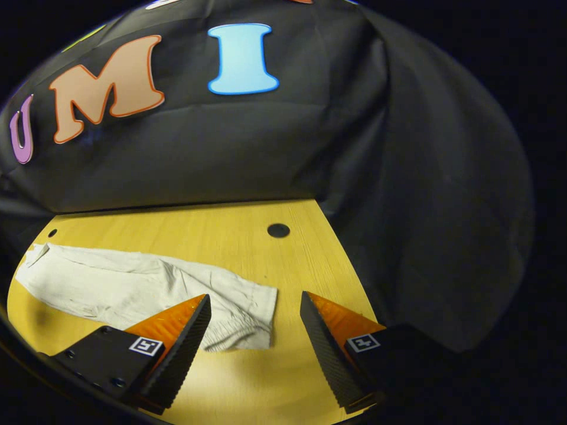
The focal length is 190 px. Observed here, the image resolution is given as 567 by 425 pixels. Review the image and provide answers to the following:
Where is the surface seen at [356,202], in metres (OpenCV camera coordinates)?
(0.229, -0.035, 0.560)

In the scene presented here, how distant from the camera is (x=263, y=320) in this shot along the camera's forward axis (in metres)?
0.25

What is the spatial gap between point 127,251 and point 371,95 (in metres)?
0.78

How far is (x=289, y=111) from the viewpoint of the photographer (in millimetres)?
364

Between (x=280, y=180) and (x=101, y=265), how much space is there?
0.53 metres

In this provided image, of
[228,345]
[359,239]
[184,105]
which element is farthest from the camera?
[359,239]

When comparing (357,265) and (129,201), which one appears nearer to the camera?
(129,201)

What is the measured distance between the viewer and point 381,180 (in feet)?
1.66

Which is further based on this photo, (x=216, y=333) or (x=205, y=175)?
(x=205, y=175)

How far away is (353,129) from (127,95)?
1.831 feet

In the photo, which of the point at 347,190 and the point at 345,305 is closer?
the point at 345,305

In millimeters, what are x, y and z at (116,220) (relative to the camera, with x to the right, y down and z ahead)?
(-528, 25, 427)

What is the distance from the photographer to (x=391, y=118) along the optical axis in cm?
40.9

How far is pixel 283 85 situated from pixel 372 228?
516 millimetres

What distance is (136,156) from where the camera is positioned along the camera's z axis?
1.105 ft

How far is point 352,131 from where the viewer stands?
16.75 inches

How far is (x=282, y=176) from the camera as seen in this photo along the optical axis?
1.525 feet

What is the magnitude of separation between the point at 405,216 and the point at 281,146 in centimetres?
40.1

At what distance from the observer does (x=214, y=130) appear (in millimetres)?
355

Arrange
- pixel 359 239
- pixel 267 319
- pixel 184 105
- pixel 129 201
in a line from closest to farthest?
pixel 267 319, pixel 184 105, pixel 129 201, pixel 359 239

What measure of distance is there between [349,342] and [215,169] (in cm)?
43.9

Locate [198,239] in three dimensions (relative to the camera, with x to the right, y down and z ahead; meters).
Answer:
(-0.198, 0.073, 0.405)

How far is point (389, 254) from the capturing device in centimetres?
51.4
